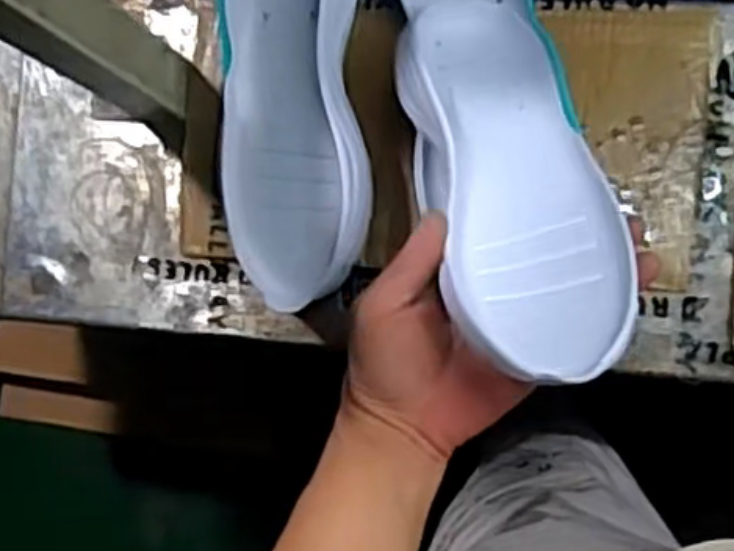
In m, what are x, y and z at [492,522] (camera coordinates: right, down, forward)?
(0.088, 0.172, 0.670)

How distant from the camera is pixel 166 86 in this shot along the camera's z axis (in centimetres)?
62.9

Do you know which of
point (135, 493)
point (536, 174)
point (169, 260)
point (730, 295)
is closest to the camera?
point (536, 174)

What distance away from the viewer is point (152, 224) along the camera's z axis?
677 mm

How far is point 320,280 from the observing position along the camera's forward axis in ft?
1.986

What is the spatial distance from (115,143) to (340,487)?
329 millimetres

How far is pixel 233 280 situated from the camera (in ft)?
2.187

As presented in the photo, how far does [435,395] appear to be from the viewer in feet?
1.646

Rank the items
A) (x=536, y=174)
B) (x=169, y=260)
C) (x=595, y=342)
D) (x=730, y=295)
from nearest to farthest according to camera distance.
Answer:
(x=595, y=342), (x=536, y=174), (x=730, y=295), (x=169, y=260)

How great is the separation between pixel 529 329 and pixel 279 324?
0.231m

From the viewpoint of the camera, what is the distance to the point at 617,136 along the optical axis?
61.5cm

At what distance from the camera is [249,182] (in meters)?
0.622

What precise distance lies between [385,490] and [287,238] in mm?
196

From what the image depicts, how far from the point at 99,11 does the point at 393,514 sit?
1.009 ft

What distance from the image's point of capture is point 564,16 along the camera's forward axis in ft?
2.048

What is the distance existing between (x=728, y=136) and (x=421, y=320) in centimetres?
24.4

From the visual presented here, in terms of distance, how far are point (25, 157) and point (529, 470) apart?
427mm

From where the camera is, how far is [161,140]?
670 millimetres

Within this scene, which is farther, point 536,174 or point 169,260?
point 169,260

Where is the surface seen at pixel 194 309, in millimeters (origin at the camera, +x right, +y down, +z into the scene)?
(-116, 24, 667)

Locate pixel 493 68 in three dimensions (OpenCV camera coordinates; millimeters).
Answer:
(72, -116, 560)

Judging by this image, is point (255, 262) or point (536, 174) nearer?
point (536, 174)

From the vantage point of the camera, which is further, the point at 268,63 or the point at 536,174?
the point at 268,63
